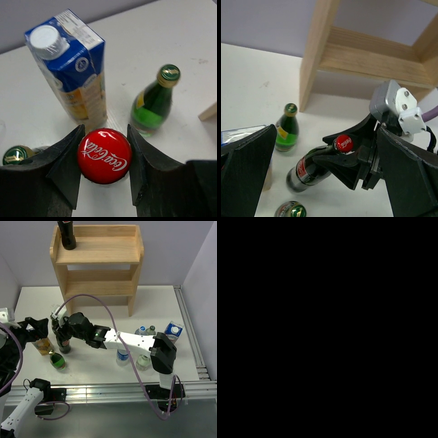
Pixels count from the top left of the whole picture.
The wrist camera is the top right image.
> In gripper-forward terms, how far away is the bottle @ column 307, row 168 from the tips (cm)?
It's 4.3 cm.
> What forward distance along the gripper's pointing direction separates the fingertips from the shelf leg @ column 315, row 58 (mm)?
280 mm ahead.
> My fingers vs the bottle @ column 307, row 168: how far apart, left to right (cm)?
That's 4.2 cm left.
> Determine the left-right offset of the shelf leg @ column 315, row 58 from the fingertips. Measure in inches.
That's 1.5 in left.
